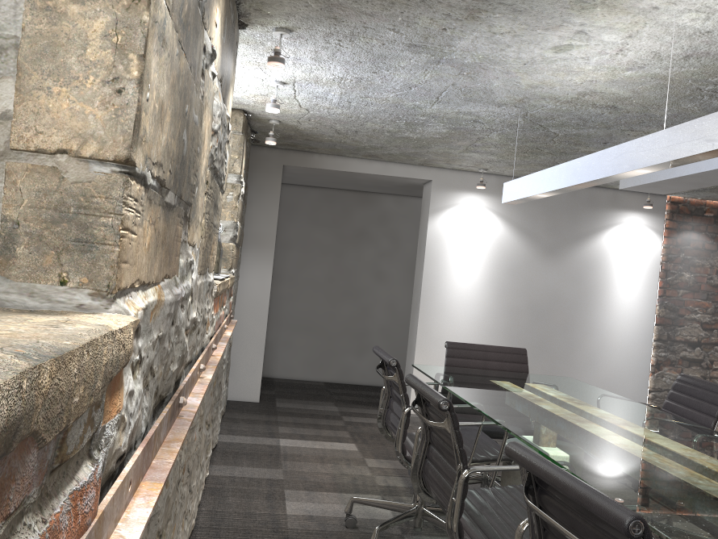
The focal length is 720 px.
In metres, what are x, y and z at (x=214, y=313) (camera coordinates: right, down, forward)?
(-0.61, 0.19, 3.04)

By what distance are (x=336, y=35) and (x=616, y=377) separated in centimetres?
463

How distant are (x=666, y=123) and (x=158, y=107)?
3453 mm

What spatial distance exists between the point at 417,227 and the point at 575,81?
431 centimetres

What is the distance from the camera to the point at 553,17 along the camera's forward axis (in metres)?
2.57

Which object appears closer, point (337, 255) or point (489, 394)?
point (489, 394)

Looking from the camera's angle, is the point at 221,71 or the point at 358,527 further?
the point at 358,527

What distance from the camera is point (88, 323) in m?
0.89

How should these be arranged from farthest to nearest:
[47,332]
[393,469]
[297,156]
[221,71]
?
[297,156]
[393,469]
[221,71]
[47,332]

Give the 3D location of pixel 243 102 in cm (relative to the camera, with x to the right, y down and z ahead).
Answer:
(-71, -103, 441)

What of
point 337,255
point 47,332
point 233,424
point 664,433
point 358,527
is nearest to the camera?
point 47,332

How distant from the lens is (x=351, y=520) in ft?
10.7

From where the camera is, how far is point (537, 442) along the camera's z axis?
85.8 inches

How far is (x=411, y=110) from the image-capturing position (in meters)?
4.20

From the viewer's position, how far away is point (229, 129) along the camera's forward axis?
9.24ft

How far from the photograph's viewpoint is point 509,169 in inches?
233

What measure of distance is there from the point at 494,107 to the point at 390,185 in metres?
2.91

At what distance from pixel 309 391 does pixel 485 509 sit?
4.55 metres

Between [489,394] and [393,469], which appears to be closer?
[489,394]

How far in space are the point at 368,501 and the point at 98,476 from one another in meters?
2.56

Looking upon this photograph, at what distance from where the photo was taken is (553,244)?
636 cm

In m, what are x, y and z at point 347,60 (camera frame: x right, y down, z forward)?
(-0.05, -0.98, 3.35)

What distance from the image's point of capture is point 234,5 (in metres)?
2.59
